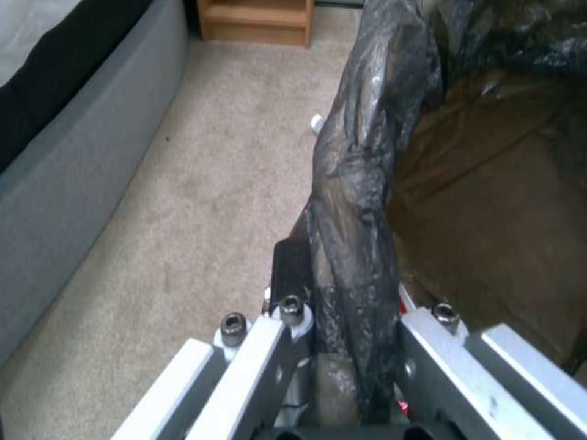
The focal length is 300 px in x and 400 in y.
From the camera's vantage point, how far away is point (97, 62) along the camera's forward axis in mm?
613

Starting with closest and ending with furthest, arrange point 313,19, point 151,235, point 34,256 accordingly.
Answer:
point 34,256
point 151,235
point 313,19

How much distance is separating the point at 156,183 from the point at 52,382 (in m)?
0.365

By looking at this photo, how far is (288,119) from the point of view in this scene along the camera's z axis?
0.857 m

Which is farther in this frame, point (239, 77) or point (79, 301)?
point (239, 77)

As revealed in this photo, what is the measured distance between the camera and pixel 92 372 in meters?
0.505

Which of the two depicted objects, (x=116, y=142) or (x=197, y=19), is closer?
(x=116, y=142)

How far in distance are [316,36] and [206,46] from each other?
39.9cm

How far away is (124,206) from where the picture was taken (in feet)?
2.258

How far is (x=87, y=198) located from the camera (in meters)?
0.597

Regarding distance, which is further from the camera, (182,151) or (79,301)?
(182,151)

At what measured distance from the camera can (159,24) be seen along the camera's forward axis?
792 millimetres

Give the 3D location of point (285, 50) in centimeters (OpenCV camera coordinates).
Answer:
(-2.6, -45.6, 105.9)

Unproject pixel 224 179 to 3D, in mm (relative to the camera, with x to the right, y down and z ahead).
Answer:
(-167, -80, 735)

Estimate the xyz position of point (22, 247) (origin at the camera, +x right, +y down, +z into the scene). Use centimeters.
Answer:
(-43.4, 3.0, 48.0)

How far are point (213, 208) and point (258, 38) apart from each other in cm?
62.9

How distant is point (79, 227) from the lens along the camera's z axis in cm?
58.8

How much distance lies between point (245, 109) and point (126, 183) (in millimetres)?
355

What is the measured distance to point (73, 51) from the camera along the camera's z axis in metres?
0.549

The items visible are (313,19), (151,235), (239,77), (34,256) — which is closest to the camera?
(34,256)

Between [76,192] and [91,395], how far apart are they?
0.279 meters

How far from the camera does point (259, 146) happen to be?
79.7 cm

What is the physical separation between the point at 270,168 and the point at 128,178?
339 mm
